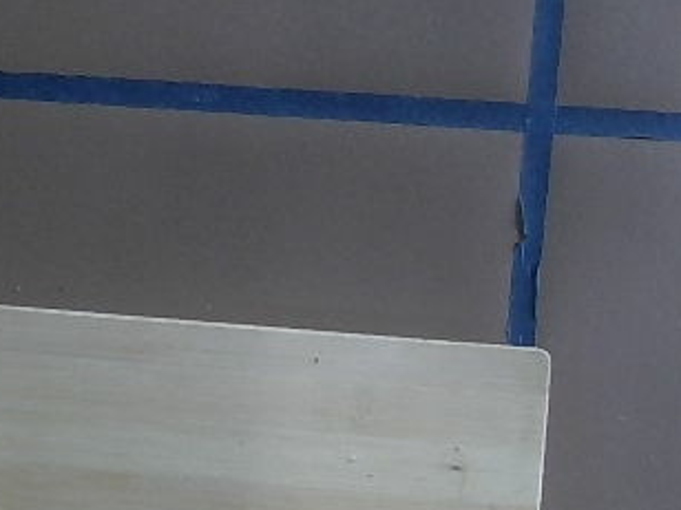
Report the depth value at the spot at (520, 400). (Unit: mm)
360 millimeters

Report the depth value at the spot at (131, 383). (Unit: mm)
363 millimeters

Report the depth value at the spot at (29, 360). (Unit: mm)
364 millimeters

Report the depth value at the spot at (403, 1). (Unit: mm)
382 millimeters

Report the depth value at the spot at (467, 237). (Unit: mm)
375 millimeters

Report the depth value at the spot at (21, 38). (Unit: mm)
383 millimeters

